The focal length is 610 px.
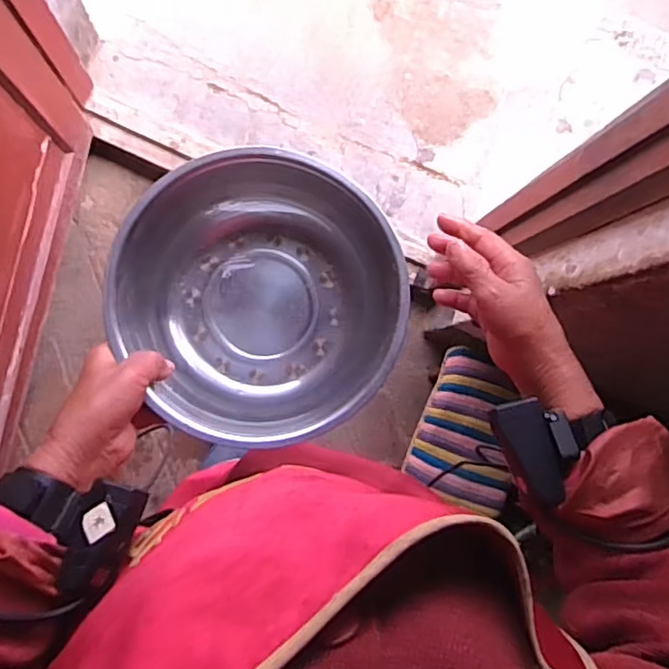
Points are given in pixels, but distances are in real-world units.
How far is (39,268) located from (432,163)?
85.2 centimetres

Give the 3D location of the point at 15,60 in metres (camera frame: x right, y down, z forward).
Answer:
(-0.459, -0.394, 0.879)

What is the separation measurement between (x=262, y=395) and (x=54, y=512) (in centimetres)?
17.9

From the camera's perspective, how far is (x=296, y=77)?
1339 millimetres

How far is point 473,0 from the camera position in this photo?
56.48 inches

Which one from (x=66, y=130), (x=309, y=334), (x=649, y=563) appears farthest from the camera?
(x=66, y=130)

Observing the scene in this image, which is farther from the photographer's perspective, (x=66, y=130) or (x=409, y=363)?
(x=409, y=363)

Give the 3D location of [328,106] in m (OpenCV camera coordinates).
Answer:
(-0.013, -0.504, 1.350)

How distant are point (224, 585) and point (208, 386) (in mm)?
277

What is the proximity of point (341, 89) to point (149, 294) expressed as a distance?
1011 millimetres

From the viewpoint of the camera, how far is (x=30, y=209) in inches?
41.41

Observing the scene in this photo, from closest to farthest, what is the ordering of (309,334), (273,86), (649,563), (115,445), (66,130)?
(649,563) → (115,445) → (309,334) → (66,130) → (273,86)

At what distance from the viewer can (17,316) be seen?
110.5 cm

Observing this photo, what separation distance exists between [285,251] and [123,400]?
7.55 inches

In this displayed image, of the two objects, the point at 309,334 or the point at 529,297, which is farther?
the point at 309,334

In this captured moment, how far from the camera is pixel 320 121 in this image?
1.344 meters

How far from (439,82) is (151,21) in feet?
2.104

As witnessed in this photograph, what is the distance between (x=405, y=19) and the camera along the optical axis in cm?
138.0

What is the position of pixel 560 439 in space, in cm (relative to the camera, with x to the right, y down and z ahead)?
(14.8, 6.9, 39.9)

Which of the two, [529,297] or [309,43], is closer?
[529,297]

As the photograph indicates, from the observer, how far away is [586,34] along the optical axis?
147.8cm

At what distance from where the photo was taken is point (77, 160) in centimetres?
118.3

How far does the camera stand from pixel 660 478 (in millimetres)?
387
